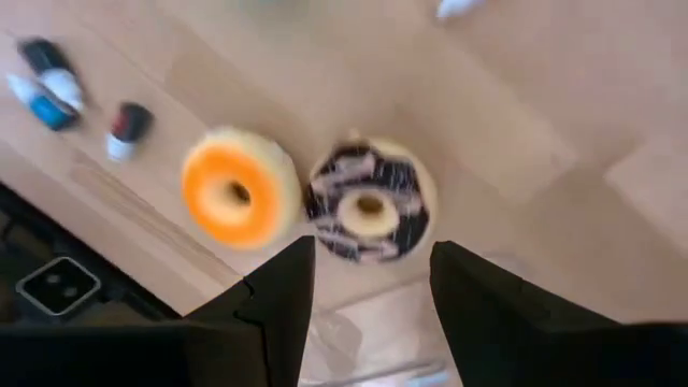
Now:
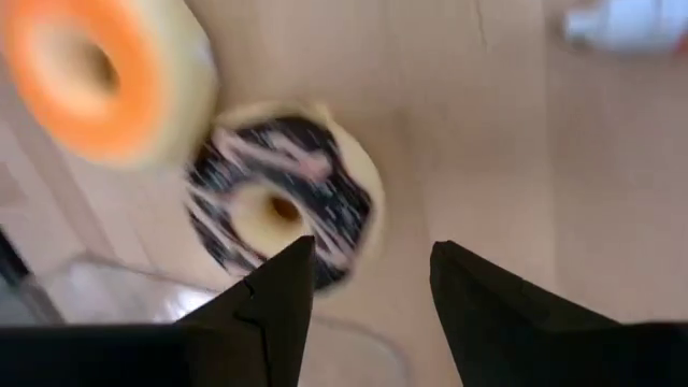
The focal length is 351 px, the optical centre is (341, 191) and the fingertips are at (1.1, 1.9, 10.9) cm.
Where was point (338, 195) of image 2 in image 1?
[390, 169]
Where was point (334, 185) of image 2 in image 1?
[382, 166]
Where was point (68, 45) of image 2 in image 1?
[220, 190]
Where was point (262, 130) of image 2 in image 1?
[331, 167]
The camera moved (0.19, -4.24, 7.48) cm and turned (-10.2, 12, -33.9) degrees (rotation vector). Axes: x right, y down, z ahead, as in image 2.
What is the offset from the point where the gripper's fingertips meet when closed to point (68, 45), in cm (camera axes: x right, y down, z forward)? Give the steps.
In image 1: (220, 190)
Lens distortion: small
With the camera's turn undone = (220, 190) rotated by (10.2, -12, 33.9) degrees = (173, 27)
Disparity in x = 173 - 68 = 105 px
Pixels from centre = 173 - 341 = -168 px
Depth = (focal length * move right - pixels from centre * move ahead) / disparity = (351 * 0.19 - (-168) * 7.48) / 105 = (66.69 - (-1256.64)) / 105 = 1323.33 / 105 = 12.6 cm
Right of the camera = (x - centre x) * depth / focal length = (68 - 341) * 12.6 / 351 = -9.8 cm
Down from the camera = (y - centre y) * depth / focal length = (45 - 191) * 12.6 / 351 = -5.2 cm
From the fingertips = (right, down, depth) - fingertips = (-9.8, -5.2, 12.6) - (1.1, 1.9, 10.9) = (-10.9, -7.1, 1.7) cm
Between the fingers? no
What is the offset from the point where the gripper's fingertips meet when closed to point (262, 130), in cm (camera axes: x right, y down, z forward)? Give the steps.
In image 1: (331, 167)
Lens distortion: small
With the camera's turn undone = (331, 167) rotated by (10.2, -12, 33.9) degrees = (294, 81)
Disparity in y = 81 - 130 = -49 px
Pixels from centre = 81 - 191 = -110 px
Depth = (focal length * move down - pixels from centre * move ahead) / disparity = (351 * (-4.24) - (-110) * 7.48) / (-49) = (-1488.24 - (-822.8)) / (-49) = -665.44 / (-49) = 13.6 cm
Right of the camera = (x - centre x) * depth / focal length = (262 - 341) * 13.6 / 351 = -3.1 cm
Down from the camera = (y - centre y) * depth / focal length = (130 - 191) * 13.6 / 351 = -2.4 cm
From the fingertips = (right, down, depth) - fingertips = (-3.1, -2.4, 13.6) - (1.1, 1.9, 10.9) = (-4.2, -4.3, 2.7) cm
Between the fingers? no
